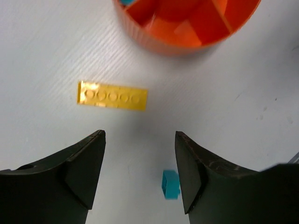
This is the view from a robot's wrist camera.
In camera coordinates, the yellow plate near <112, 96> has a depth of 25.7 cm.
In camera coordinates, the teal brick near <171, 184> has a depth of 26.8 cm.
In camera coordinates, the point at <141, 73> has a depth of 26.3 cm.
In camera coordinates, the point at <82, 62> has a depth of 25.2 cm.
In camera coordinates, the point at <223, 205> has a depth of 5.9 cm.
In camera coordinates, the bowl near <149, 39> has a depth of 17.6 cm.
